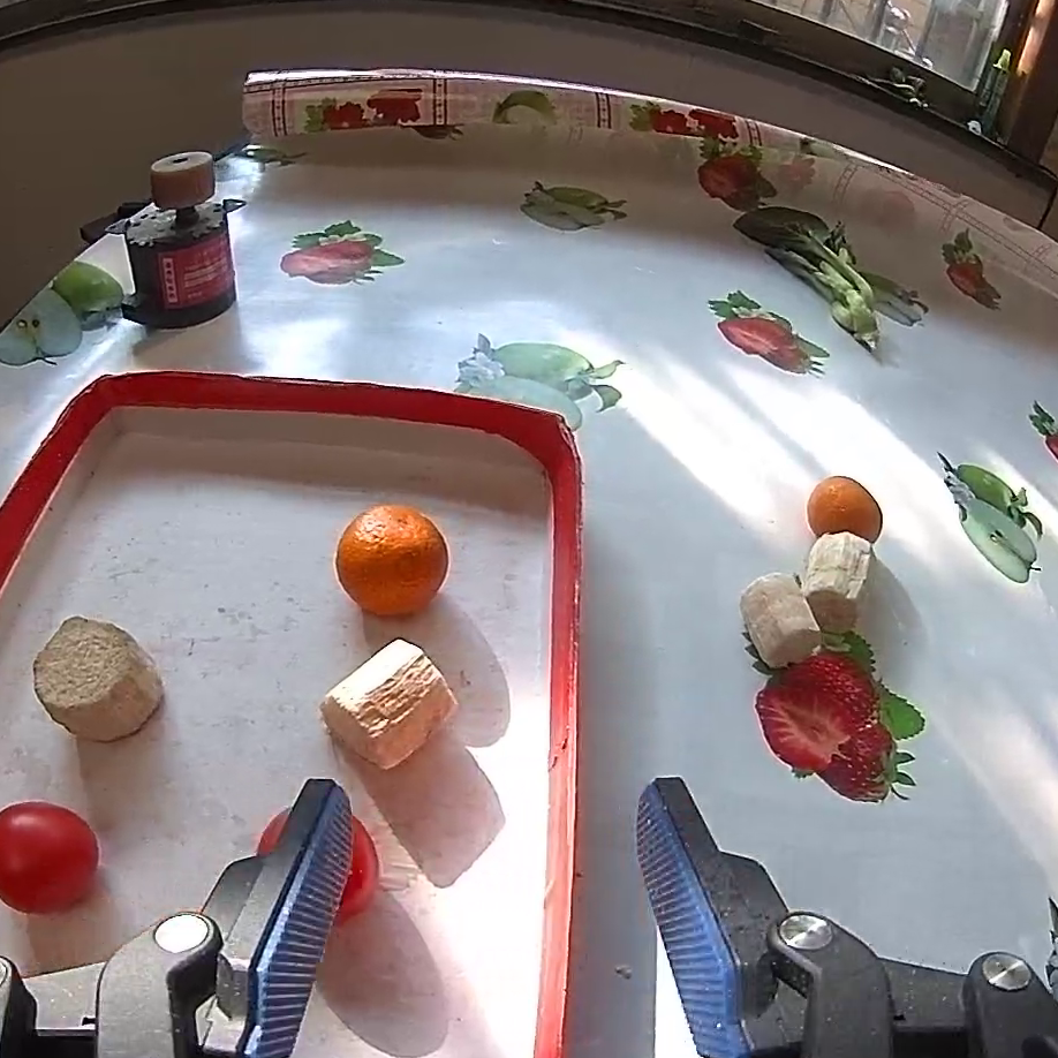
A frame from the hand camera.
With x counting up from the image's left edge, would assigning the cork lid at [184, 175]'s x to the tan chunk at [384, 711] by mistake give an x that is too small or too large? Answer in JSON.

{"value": "too small"}

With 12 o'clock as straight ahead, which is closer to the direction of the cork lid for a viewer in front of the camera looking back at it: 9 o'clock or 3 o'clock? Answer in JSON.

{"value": "3 o'clock"}

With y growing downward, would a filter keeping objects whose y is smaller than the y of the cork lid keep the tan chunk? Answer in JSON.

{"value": "no"}

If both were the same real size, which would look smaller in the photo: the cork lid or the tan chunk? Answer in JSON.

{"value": "the cork lid"}

